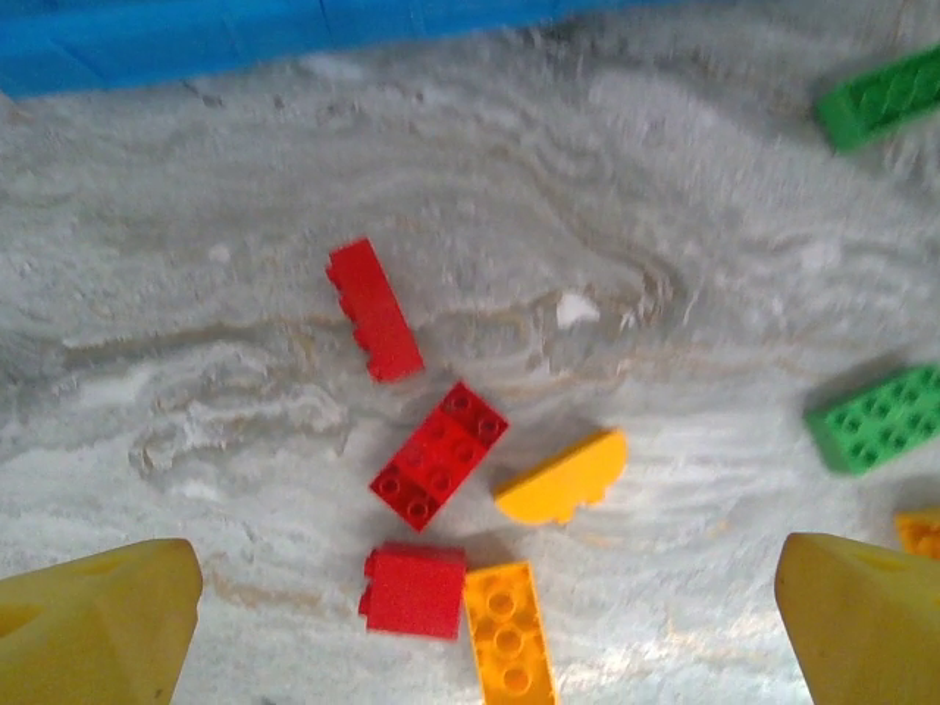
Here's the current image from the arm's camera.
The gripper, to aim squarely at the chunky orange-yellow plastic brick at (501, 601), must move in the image down.
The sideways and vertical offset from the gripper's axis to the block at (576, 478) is 40 millimetres to the right and 83 millimetres down.
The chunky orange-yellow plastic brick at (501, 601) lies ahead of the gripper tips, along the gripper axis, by 113 millimetres.
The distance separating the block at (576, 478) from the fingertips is 161 millimetres.
